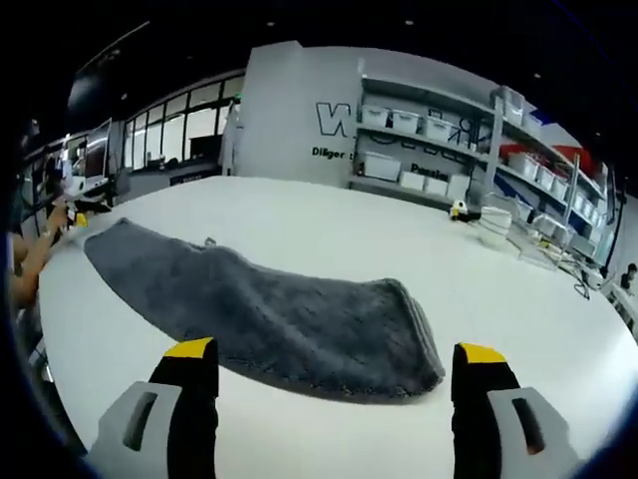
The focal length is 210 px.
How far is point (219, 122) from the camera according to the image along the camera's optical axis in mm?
3009

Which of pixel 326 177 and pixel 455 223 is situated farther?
pixel 326 177

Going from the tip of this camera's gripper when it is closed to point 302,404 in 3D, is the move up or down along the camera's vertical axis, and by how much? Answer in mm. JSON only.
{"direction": "down", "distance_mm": 71}

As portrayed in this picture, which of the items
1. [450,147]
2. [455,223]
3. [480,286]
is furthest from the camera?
[450,147]

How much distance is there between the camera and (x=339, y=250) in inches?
15.81

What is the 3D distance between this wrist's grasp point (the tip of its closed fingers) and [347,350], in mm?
74

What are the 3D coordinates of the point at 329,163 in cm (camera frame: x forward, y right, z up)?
(256.7, -0.7, 110.3)

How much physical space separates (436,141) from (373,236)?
179.4 centimetres

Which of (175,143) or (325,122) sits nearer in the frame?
(325,122)

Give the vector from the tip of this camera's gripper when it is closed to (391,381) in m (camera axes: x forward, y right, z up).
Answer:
(0.027, 0.043, -0.063)

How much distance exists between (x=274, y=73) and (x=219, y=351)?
317.2 centimetres

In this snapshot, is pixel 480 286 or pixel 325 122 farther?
pixel 325 122

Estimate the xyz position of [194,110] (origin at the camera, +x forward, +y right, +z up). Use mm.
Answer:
(2973, -2791, 2859)

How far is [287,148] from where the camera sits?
2546 mm

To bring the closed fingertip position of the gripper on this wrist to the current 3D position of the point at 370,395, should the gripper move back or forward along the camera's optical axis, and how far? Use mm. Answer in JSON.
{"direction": "forward", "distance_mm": 22}

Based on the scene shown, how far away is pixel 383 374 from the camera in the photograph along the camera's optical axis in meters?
0.16

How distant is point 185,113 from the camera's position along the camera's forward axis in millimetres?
3015

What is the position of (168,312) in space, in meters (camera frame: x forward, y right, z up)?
(0.185, -0.188, -0.075)

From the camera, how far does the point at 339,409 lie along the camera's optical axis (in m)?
0.14

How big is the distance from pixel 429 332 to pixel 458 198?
2.29 m

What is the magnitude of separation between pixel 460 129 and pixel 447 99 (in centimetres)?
60.2

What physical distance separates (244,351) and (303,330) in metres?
0.06

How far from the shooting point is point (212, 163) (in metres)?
2.30

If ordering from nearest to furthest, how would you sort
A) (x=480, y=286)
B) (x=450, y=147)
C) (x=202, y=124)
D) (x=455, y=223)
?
(x=480, y=286) → (x=455, y=223) → (x=450, y=147) → (x=202, y=124)

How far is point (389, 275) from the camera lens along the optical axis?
0.34 m

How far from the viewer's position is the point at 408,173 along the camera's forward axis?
191.7 cm

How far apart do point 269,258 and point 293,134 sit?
2.63m
